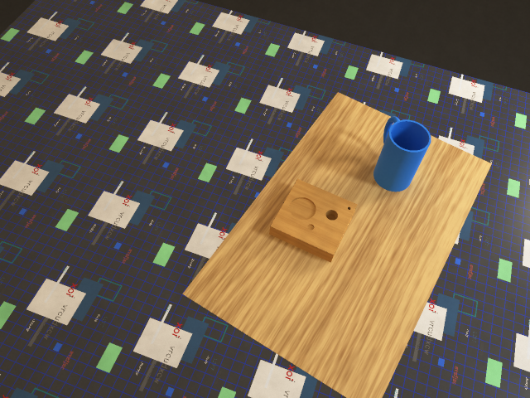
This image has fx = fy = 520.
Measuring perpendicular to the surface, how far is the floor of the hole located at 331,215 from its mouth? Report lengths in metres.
0.015
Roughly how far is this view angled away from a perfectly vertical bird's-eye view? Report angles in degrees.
34
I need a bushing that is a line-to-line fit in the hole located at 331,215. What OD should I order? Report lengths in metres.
0.019
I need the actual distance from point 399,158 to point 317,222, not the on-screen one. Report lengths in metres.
0.161
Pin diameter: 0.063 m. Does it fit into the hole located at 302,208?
nope
